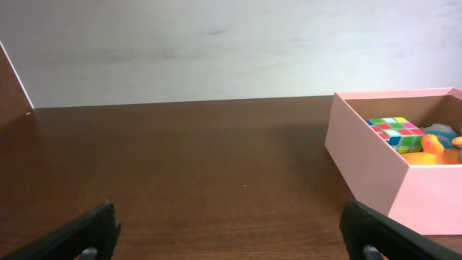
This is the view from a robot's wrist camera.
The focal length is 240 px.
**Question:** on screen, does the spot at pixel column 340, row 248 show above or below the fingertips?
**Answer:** below

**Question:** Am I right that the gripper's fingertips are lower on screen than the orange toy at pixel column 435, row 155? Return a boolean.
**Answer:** true

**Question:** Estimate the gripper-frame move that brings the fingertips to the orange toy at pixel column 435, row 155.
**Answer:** right: 24.7 cm, down: 7.8 cm, forward: 16.9 cm

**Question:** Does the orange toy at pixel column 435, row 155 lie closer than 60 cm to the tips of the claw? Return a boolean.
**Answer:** true

